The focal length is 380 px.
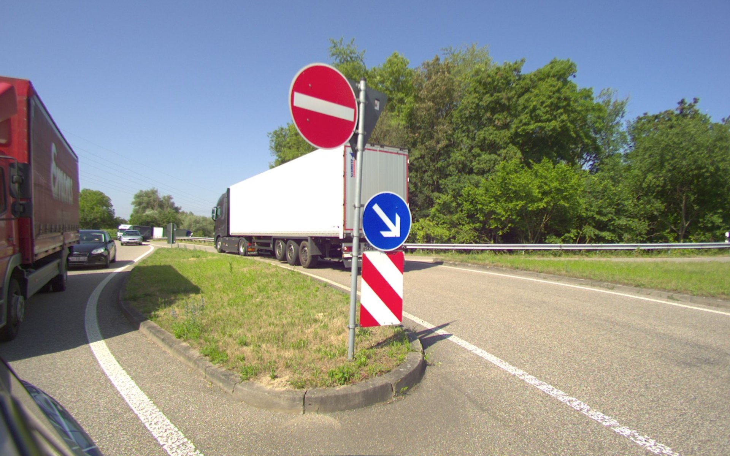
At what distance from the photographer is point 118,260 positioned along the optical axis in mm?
19140

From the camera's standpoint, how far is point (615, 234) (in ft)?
87.9

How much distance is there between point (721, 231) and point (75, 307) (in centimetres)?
3499

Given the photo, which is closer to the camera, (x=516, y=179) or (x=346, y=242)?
(x=346, y=242)

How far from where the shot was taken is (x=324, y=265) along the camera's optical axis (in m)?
13.0

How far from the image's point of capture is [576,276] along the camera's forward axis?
1026 centimetres

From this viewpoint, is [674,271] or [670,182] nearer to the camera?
[674,271]

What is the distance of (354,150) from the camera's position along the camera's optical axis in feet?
34.5

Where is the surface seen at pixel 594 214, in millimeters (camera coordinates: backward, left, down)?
(-26642, -16532, -855)

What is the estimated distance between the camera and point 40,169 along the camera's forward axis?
6.17m

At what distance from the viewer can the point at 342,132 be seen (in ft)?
12.2

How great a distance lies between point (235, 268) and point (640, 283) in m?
11.5

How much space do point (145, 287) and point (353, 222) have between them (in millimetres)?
5396

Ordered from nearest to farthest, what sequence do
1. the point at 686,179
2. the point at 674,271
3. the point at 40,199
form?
the point at 40,199, the point at 674,271, the point at 686,179

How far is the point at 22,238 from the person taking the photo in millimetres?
5496

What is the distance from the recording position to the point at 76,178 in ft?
36.1

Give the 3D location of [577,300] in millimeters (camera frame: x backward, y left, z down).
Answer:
(-7569, -4353, 1436)

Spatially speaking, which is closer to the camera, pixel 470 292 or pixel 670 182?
pixel 470 292

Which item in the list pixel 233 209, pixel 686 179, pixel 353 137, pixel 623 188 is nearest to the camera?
pixel 353 137

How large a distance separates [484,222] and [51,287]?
30164 mm

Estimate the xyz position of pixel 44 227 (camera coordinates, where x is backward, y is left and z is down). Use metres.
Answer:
(-6.38, 5.29, 0.02)

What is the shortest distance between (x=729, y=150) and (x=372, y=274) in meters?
30.0

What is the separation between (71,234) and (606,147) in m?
49.3
